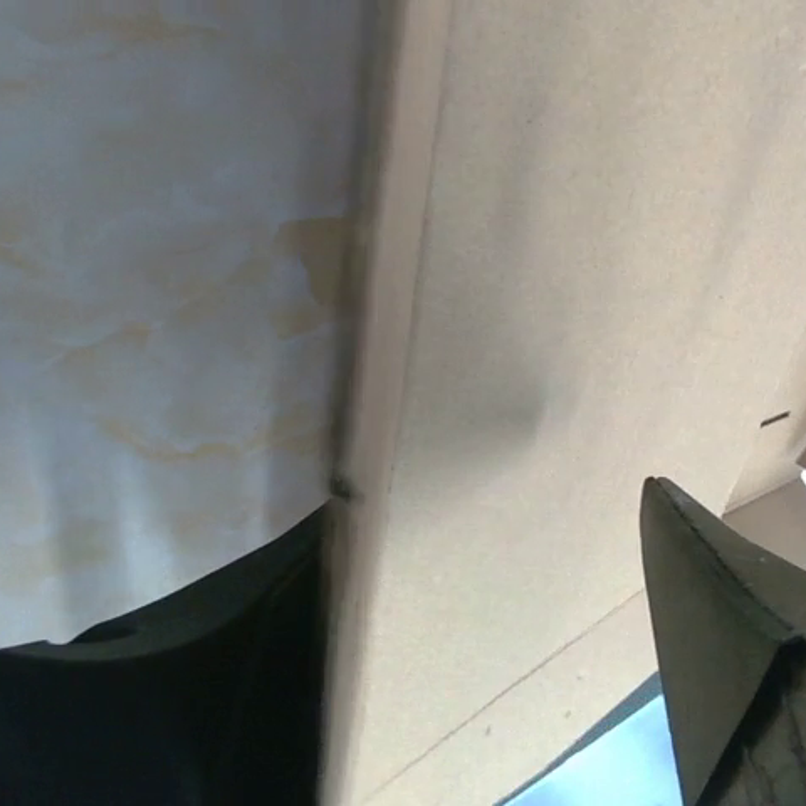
The left/right gap between the gripper fingers and the cardboard at x=669, y=168 measures 4 cm to the right.
The approach depth from the fingertips to the cardboard at x=669, y=168 is about 8 cm.
